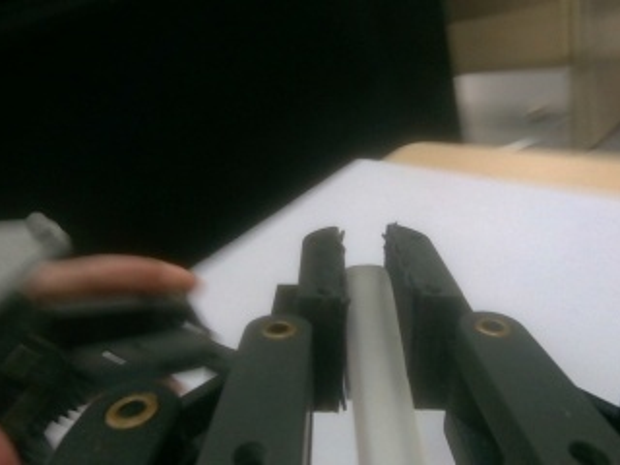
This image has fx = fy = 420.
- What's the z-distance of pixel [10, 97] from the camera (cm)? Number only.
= 87.9
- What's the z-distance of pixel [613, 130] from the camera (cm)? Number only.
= 162.4
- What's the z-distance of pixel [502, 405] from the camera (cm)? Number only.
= 5.3
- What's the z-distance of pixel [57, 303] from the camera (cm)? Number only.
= 16.2
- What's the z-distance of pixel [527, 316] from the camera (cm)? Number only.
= 27.4
